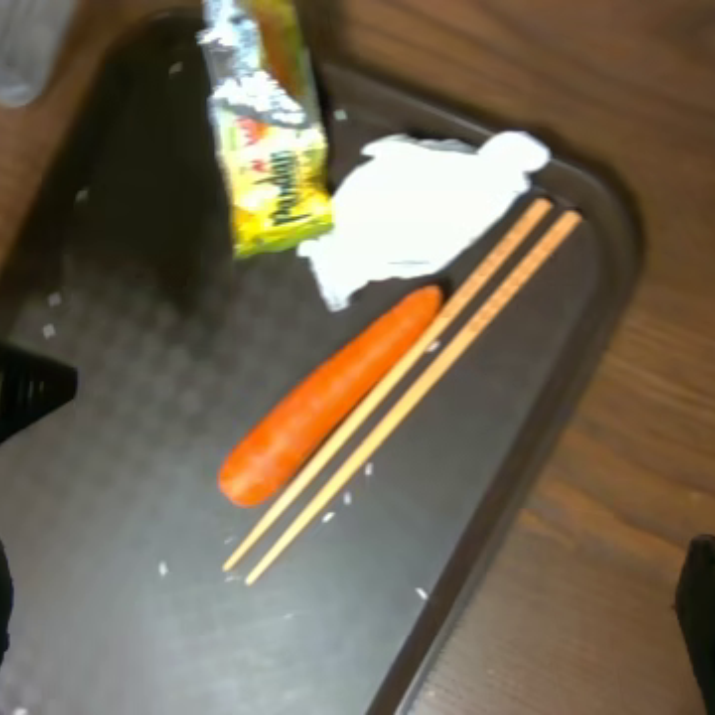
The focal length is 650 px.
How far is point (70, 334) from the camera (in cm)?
36.0
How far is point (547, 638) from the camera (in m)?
0.066
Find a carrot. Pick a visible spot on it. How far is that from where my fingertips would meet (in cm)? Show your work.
Where the fingertips would meet: pixel (352, 591), depth: about 9.5 cm
Carrot: pixel (273, 449), depth: about 30.5 cm
Ahead = object depth - fingertip depth = 30.5 - 9.5 = 21.0 cm
Right of the fingertips: about -3.8 cm
Down from the fingertips: about 1.0 cm
Straight-line distance = sqrt(ahead^2 + right^2 + down^2) = sqrt(21.0^2 + (-3.8)^2 + 1.0^2) = 21.4 cm
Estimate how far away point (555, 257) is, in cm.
30.4
